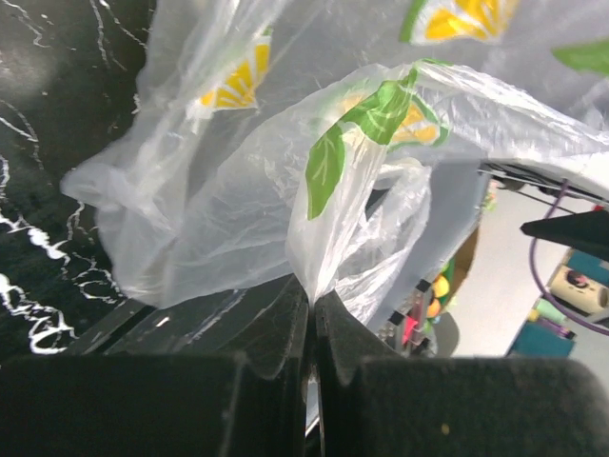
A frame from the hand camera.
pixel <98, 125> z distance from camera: 25.2 cm
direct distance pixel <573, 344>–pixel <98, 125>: 286.6 cm
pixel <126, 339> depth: 34.7 cm
